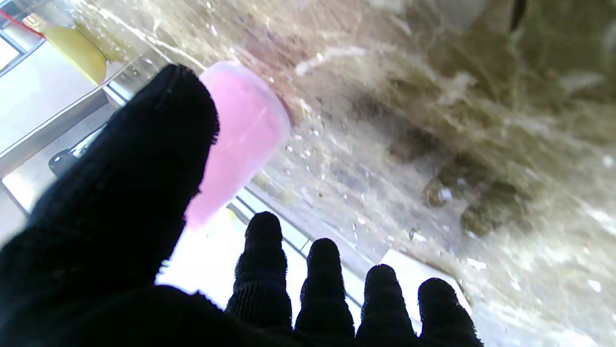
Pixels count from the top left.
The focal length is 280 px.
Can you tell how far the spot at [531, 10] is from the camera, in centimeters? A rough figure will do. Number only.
5
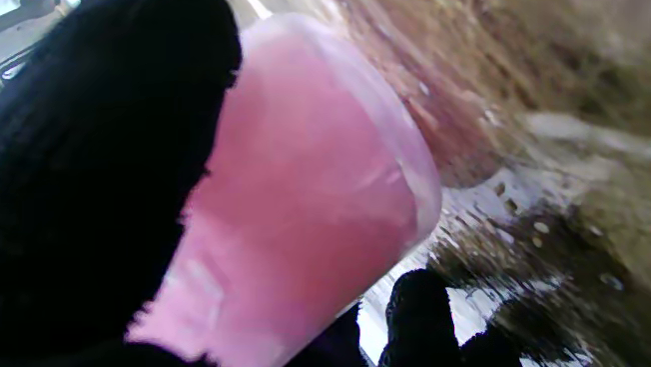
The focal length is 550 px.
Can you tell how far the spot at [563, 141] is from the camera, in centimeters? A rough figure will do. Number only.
7
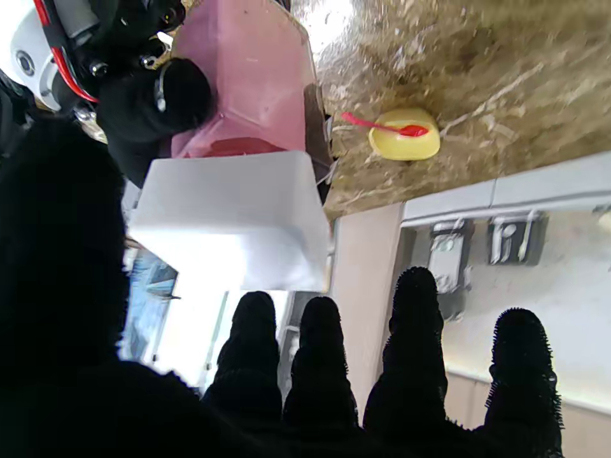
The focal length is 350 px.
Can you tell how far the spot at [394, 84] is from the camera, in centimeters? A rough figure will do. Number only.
43
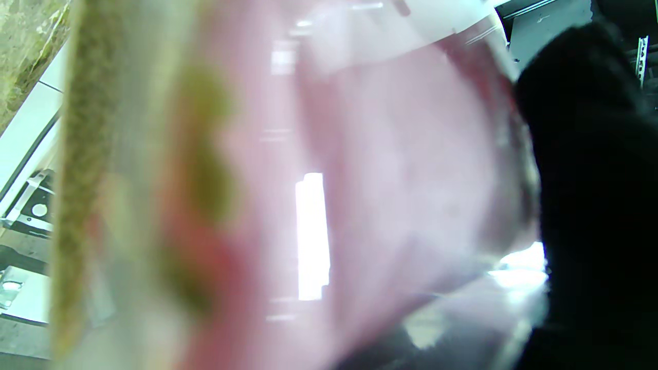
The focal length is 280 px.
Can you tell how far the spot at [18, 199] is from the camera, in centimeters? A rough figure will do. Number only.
46
